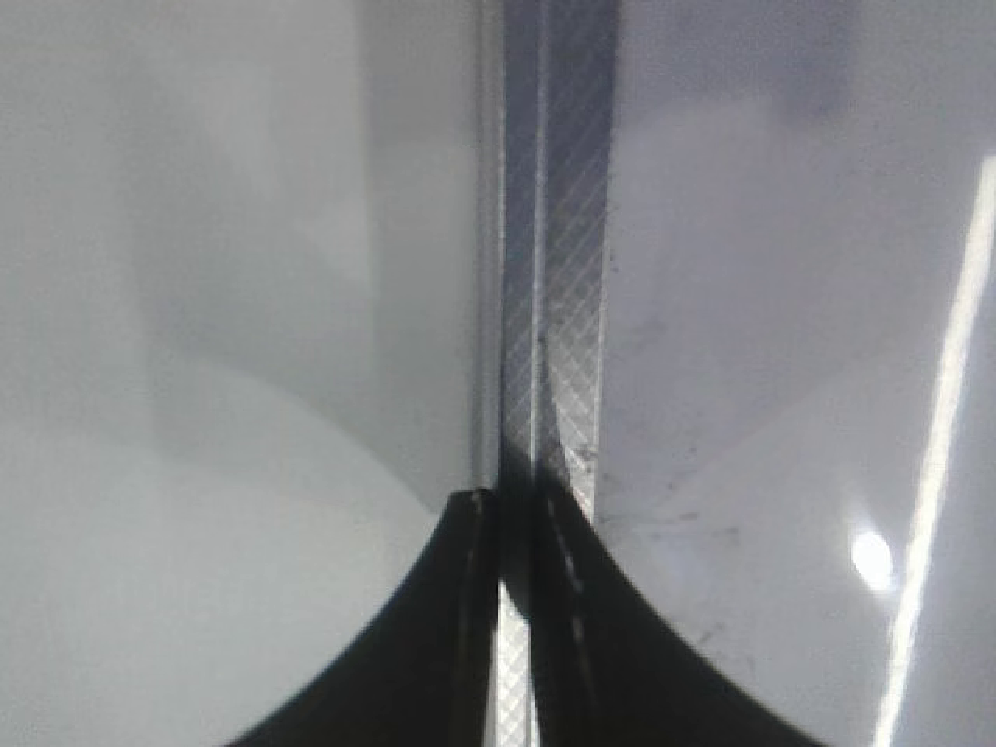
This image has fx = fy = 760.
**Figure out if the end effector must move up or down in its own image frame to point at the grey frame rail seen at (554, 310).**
Up

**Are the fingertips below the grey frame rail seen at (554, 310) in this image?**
Yes

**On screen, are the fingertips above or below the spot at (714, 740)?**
Above

